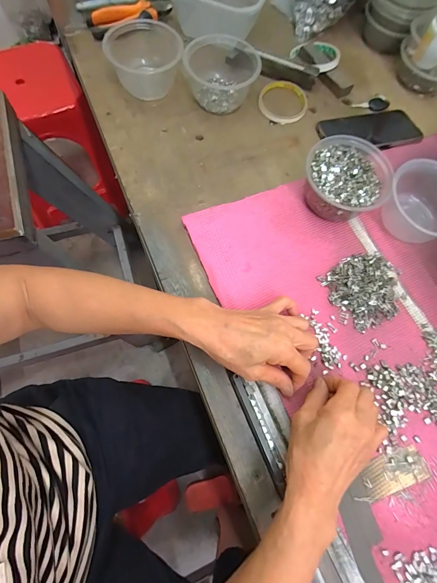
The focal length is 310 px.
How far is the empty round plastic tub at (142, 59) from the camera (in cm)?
48.6
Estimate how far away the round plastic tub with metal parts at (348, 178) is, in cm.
42.8
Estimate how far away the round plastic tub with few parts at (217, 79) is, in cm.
49.6
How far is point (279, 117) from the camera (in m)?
0.521
